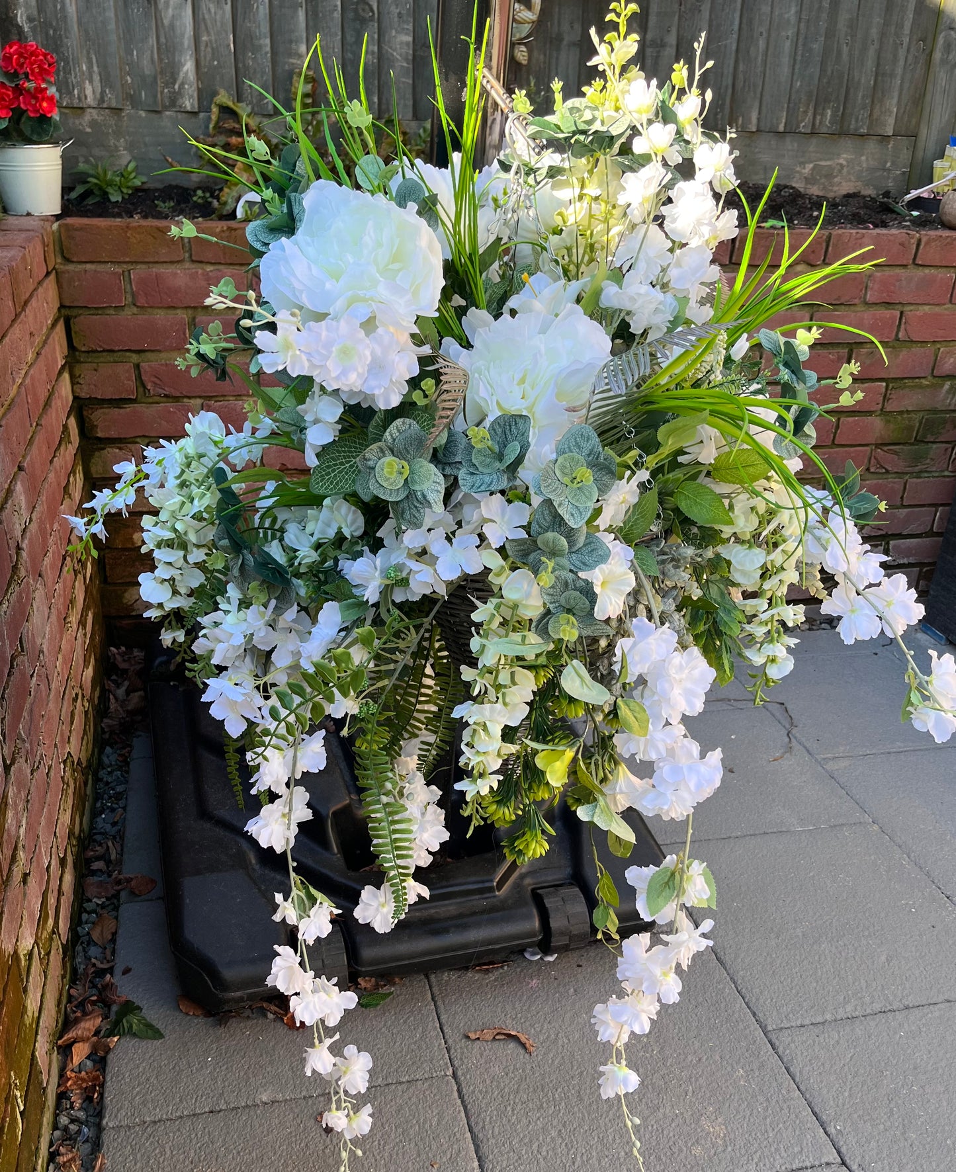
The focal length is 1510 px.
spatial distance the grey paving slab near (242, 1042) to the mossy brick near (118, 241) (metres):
1.39
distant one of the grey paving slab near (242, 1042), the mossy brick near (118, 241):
mossy brick
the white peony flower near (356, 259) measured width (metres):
0.19
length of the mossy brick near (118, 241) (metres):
0.21
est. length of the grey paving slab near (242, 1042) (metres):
0.45
